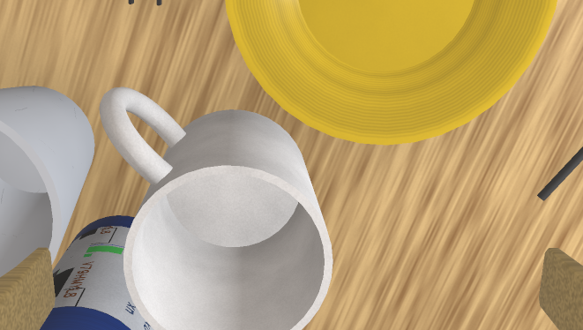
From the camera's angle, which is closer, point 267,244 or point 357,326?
point 267,244

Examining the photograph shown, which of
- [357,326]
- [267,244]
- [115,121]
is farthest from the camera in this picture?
[357,326]

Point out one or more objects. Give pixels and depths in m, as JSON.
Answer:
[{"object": "mug", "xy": [220, 229], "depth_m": 0.323}, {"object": "plate", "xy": [389, 32], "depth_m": 0.301}, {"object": "bottle", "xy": [93, 309], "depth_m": 0.231}]

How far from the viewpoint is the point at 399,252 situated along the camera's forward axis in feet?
1.11

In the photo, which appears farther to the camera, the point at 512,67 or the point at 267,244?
the point at 267,244

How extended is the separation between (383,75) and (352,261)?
3.98 inches

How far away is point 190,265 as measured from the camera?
0.29 meters

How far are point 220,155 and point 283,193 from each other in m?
0.10

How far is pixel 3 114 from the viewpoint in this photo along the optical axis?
21.0cm

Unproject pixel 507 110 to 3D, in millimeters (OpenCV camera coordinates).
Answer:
(109, -27, 320)

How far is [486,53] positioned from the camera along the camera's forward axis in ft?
0.98

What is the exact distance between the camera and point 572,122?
32.4 cm

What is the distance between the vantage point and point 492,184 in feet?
1.09

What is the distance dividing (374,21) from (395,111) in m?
0.04

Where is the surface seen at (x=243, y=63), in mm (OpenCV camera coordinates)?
(-23, -50, 304)

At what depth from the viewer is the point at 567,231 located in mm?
341

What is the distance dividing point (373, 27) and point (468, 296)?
0.516 ft

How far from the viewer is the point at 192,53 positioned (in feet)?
0.99
